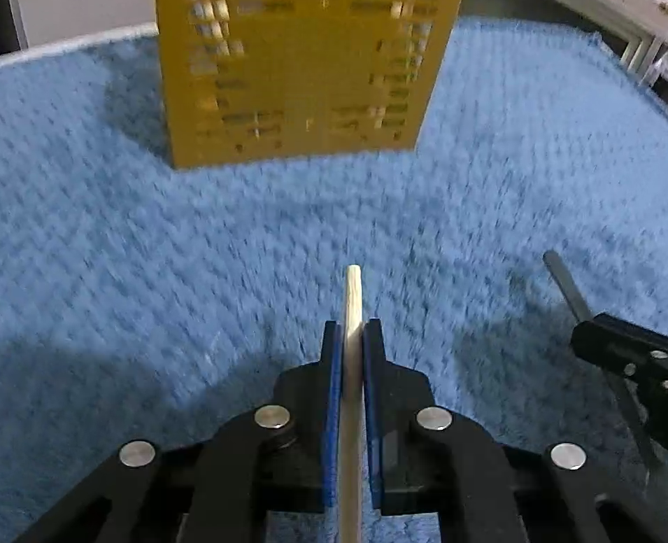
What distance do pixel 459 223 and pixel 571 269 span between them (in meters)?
0.076

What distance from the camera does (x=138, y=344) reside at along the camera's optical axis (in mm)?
172

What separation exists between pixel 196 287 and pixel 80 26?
39.64 inches

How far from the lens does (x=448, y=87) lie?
0.322m

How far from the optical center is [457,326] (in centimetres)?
20.0

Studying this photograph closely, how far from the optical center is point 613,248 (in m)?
0.246

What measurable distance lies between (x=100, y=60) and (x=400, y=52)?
0.247 m

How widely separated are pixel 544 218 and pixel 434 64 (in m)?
0.119

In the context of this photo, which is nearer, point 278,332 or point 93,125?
point 278,332

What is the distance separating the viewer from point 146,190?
219 millimetres

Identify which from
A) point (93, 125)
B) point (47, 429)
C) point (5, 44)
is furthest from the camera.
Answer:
point (5, 44)

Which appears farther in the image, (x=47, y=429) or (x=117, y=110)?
(x=117, y=110)

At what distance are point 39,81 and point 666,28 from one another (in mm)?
1214

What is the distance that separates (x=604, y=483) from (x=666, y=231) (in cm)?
31.3

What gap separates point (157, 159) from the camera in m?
0.232

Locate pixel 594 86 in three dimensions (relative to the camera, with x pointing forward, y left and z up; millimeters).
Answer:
(388, -293, 201)

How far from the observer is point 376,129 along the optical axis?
0.813ft

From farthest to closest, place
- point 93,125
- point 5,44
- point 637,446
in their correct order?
point 5,44, point 93,125, point 637,446

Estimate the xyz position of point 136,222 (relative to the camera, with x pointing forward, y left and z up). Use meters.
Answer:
(0.206, 0.102, 0.023)

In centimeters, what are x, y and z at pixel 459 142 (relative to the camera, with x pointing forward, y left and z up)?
(28.1, -8.7, 8.8)

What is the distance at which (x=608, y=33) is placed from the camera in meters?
0.749

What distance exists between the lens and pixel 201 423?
158 mm

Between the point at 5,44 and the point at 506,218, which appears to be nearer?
the point at 506,218
